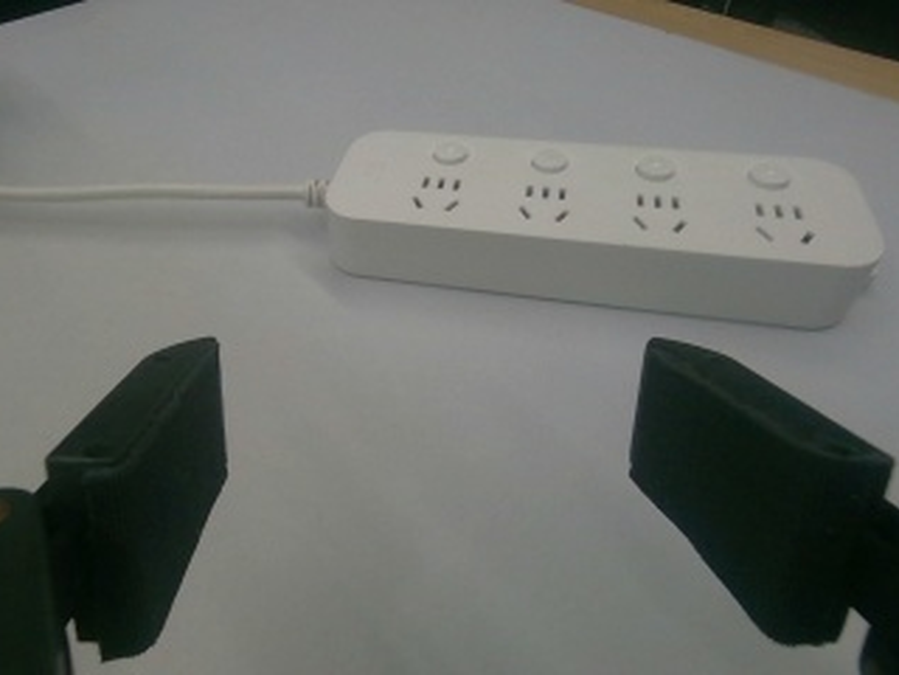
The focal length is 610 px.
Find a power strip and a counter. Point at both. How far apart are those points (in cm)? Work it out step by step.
Power strip: at (602, 229), depth ≈ 22.3 cm
Counter: at (51, 313), depth ≈ 25.9 cm
Gap across the image ≈ 22.2 cm
Depth gap = 25.9 - 22.3 = 3.6 cm
Total distance = √(gap across the image² + depth gap²) = √(22.2² + 3.6²) = 22.5 cm
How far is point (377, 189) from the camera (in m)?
0.248
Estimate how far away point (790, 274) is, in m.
0.210
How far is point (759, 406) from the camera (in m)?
0.076
